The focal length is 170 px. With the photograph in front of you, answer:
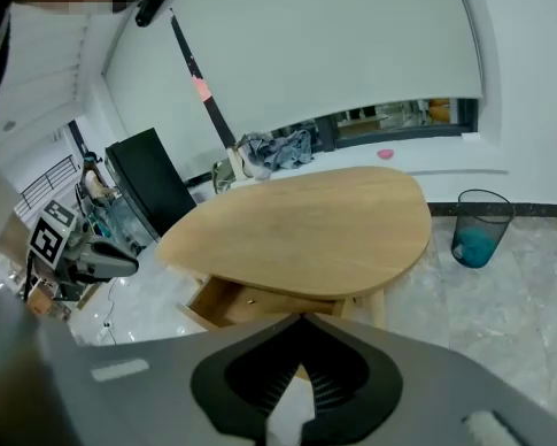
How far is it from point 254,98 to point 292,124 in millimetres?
337

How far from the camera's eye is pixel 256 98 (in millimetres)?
1048

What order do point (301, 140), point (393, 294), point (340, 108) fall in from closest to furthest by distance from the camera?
point (393, 294) < point (340, 108) < point (301, 140)

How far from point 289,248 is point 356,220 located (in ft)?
0.483

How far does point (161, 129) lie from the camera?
1.608 metres

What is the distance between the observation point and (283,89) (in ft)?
3.014

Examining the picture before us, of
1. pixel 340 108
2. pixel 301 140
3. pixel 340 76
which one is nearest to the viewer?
pixel 340 76

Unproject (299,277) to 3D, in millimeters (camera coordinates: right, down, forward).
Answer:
(33, 89, 270)

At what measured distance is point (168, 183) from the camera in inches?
48.52

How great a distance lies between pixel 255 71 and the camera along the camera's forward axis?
2.982ft

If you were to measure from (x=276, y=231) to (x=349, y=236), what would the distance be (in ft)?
0.568

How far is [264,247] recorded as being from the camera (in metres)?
0.373

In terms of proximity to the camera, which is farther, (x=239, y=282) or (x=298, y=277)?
(x=239, y=282)

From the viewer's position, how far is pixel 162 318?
97.5 centimetres

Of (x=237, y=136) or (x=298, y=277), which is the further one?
(x=237, y=136)

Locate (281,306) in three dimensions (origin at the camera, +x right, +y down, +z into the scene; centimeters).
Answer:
(0.5, 18.1, 35.3)

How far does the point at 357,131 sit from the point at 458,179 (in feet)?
2.331

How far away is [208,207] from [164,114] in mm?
1460

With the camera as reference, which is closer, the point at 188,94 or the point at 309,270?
the point at 309,270

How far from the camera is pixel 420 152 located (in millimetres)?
618

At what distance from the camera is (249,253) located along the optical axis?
376mm

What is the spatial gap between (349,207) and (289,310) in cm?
26.4

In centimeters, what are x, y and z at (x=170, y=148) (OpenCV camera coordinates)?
(-124.9, -83.6, 175.4)
